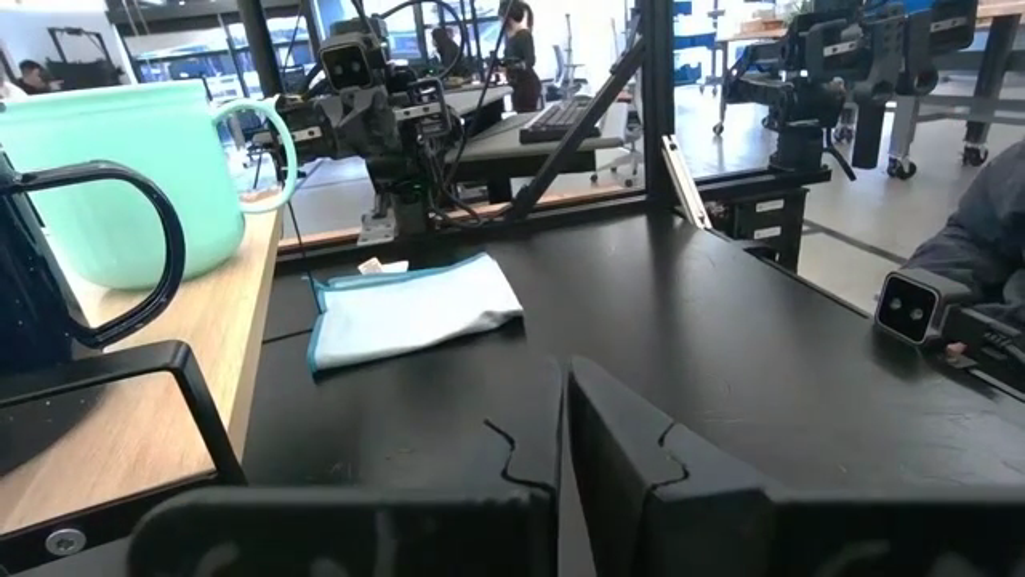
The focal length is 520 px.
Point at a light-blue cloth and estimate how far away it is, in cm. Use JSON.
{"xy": [393, 313], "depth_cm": 51.9}
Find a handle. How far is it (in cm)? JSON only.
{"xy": [116, 329], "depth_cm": 17.6}
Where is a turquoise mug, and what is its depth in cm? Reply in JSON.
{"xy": [144, 125], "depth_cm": 22.8}
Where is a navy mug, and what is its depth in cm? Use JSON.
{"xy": [48, 337], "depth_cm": 15.4}
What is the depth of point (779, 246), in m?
0.824
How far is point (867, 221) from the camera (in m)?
2.477
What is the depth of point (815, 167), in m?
0.785
